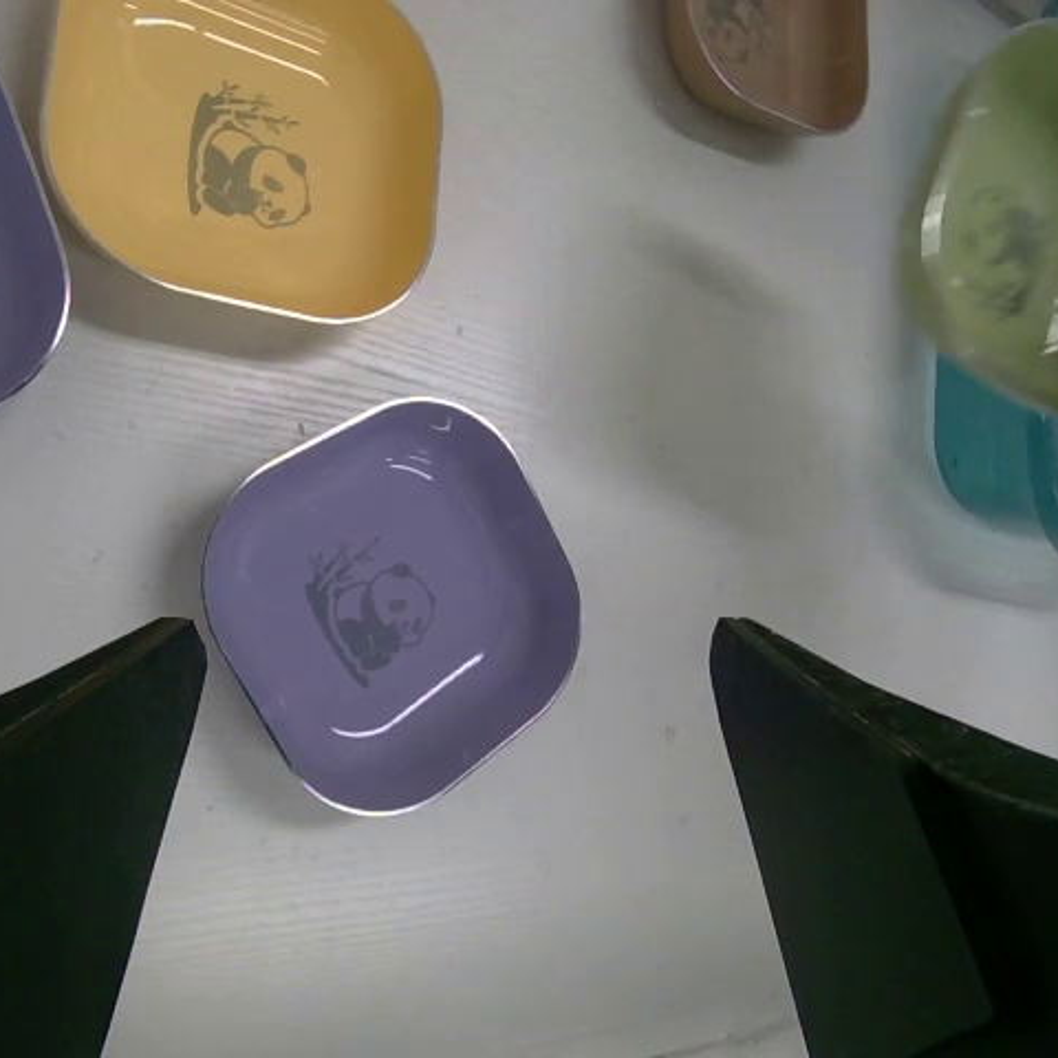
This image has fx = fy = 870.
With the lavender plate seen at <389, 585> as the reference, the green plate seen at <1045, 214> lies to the right in the picture.
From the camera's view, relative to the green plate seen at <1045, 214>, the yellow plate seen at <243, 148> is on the left.
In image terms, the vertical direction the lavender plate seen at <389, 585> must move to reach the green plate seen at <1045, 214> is up.
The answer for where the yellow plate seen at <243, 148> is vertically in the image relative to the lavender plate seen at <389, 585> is up.
